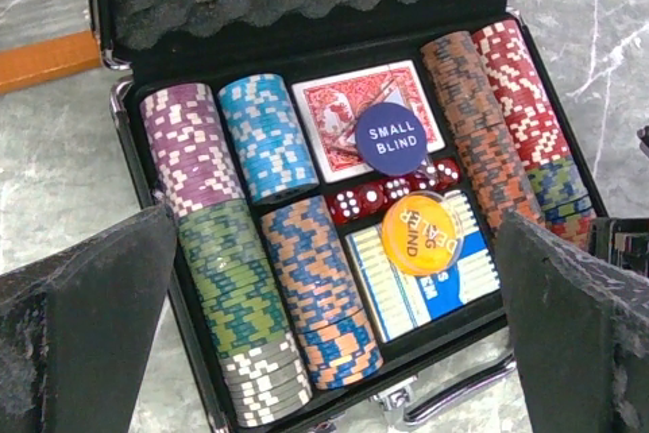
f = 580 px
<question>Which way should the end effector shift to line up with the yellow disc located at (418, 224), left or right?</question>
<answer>Looks like right.</answer>
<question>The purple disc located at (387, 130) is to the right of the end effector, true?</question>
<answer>yes</answer>
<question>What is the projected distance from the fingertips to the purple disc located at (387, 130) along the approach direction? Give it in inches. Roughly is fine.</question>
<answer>Roughly 6 in.</answer>
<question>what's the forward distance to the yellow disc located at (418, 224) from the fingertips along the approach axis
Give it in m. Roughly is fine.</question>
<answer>The yellow disc located at (418, 224): 0.11 m.</answer>
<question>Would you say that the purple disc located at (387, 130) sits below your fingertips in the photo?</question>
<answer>No.</answer>
